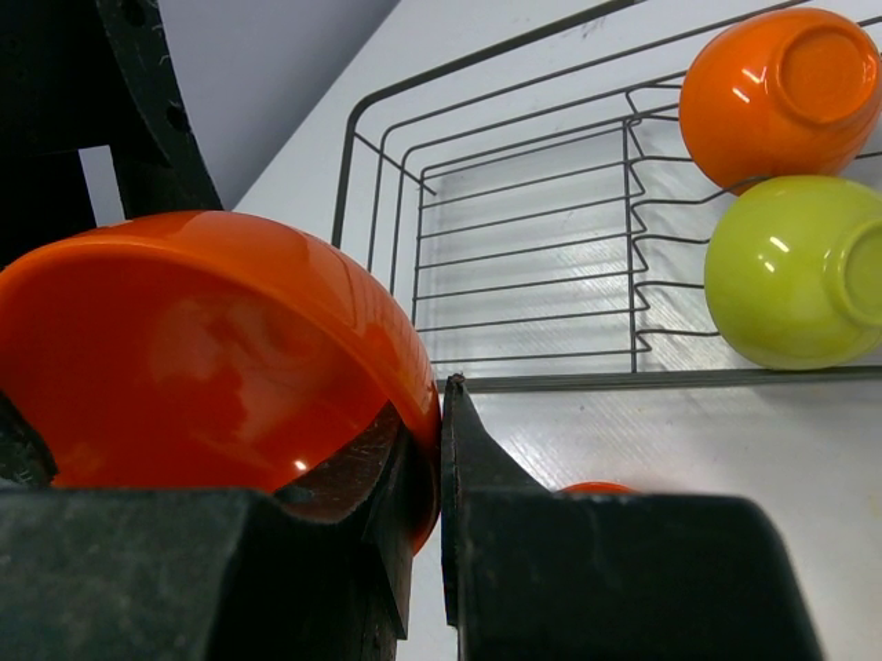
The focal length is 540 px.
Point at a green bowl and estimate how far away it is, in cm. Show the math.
Location: (794, 251)
Endpoints: (793, 176), (793, 369)
Size in pixels = 369 - 176 = 193 px
Real size ~ 10.2 cm
Depth = focal length * real size / size in pixels = 540 * 10.2 / 193 = 28.5 cm
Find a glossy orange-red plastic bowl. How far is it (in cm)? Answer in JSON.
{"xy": [200, 347], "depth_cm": 16.4}
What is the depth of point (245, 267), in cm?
9.9
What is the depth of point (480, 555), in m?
0.031
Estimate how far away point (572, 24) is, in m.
0.496
